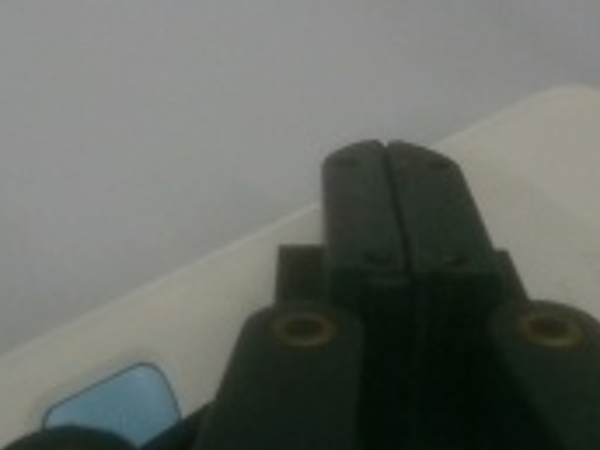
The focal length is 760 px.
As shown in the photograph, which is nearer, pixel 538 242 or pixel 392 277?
pixel 392 277

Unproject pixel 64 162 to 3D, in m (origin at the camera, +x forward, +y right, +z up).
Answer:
(0.147, -0.045, 0.012)

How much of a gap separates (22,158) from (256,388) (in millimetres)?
99

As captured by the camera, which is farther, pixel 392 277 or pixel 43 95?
pixel 43 95

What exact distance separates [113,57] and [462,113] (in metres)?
0.071

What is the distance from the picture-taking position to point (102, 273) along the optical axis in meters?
0.142

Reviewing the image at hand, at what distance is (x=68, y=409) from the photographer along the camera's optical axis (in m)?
0.107

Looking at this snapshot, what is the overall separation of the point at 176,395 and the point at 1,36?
0.089 meters

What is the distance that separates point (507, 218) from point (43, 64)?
0.096m

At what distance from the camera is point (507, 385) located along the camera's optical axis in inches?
2.71

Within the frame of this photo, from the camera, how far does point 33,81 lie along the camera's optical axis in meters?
0.151

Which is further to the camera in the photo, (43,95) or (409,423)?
(43,95)

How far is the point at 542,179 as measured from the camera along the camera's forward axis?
4.55 inches

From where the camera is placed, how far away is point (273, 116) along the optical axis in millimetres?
149

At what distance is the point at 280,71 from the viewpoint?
151 millimetres

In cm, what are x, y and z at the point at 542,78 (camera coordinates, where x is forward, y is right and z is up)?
(15.1, 4.9, 3.0)

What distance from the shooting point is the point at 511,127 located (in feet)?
0.385
